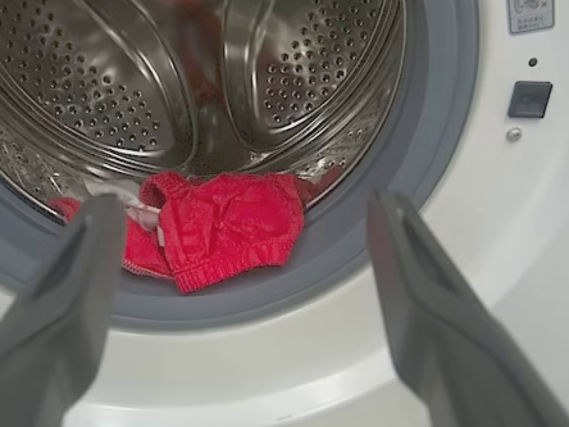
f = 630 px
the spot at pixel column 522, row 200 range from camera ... 410mm
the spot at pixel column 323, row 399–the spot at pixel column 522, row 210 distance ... 190mm
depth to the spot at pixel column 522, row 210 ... 413mm
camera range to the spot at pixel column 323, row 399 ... 459mm
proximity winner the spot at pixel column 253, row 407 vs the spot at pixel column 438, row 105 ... the spot at pixel column 438, row 105
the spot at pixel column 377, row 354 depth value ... 459mm
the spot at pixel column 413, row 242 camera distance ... 94mm
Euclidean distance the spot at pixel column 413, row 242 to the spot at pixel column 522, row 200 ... 344mm
